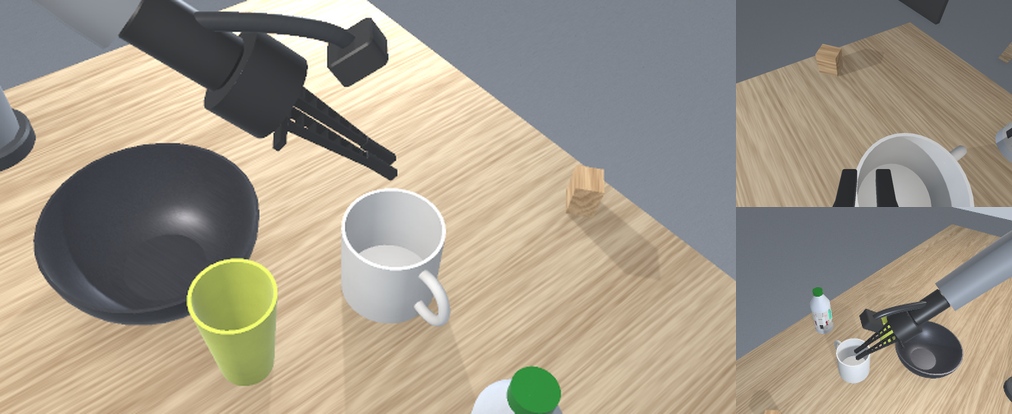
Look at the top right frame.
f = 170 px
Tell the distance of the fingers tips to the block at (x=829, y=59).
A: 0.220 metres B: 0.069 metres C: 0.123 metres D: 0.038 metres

A

